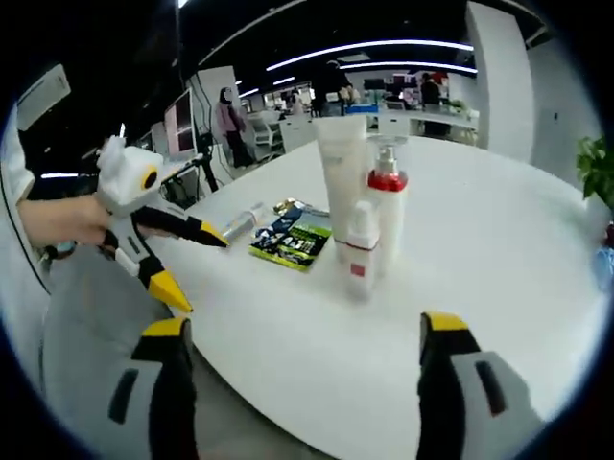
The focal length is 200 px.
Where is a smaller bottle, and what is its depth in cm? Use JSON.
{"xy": [363, 229], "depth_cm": 16.9}
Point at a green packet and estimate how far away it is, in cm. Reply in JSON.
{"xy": [293, 241], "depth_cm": 32.4}
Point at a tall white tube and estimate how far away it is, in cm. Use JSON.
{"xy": [342, 134], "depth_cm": 18.3}
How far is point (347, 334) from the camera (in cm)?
18.6
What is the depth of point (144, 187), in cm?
16.2
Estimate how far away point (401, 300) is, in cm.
20.4
